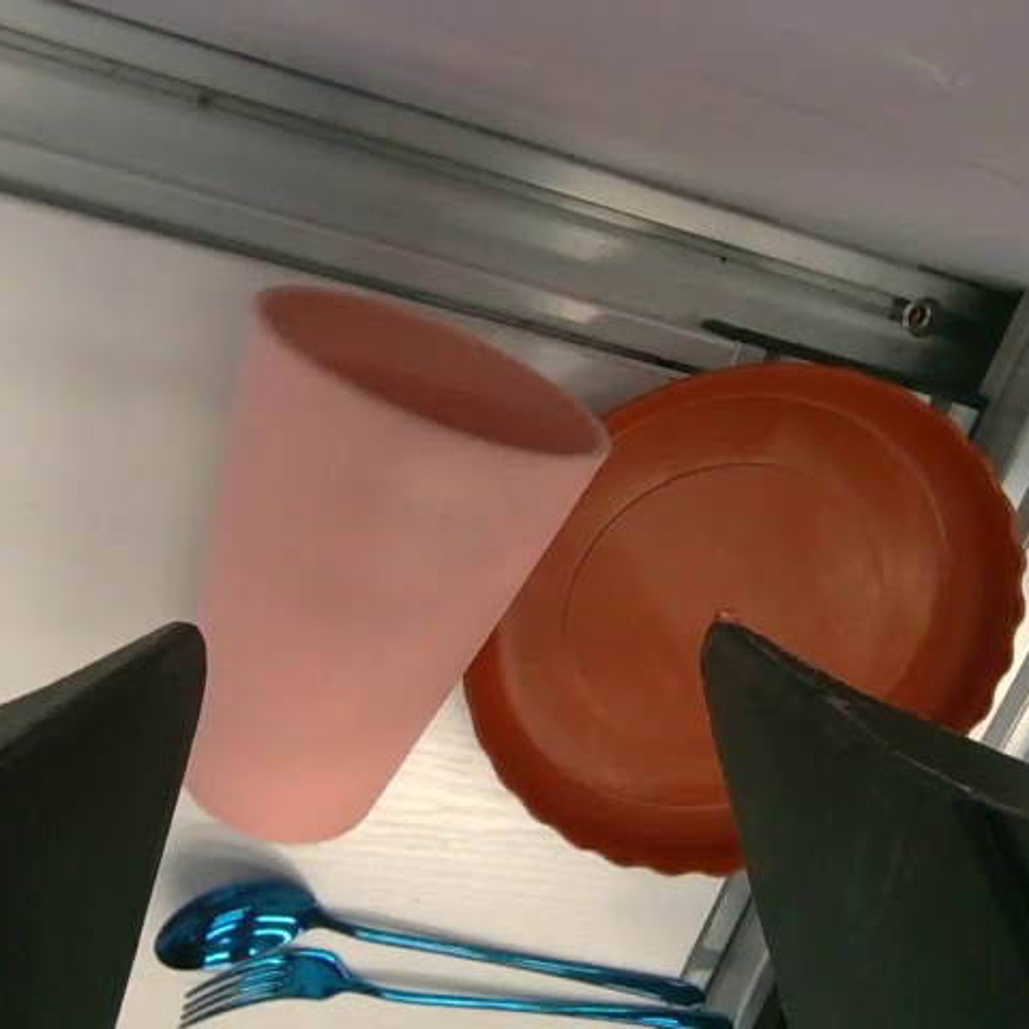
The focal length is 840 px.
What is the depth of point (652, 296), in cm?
25.6
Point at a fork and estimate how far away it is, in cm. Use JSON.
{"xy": [284, 974], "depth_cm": 30.2}
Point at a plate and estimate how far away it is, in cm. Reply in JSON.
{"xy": [802, 502], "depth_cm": 26.2}
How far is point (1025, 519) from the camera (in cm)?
27.2
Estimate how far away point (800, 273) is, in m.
0.260
